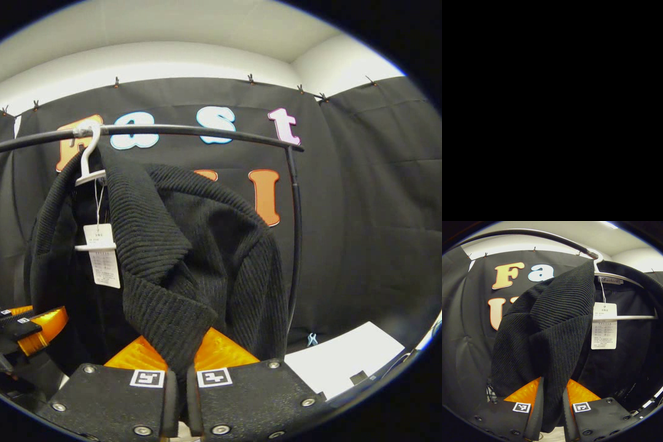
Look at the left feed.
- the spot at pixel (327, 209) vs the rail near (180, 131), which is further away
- the spot at pixel (327, 209)
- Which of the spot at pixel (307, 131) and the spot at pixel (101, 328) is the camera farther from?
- the spot at pixel (307, 131)
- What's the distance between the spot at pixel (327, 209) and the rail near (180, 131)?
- about 115.0 cm
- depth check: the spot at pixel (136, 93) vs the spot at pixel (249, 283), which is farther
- the spot at pixel (136, 93)
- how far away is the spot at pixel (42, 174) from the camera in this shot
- about 73.6 cm
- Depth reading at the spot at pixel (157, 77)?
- about 87.8 cm
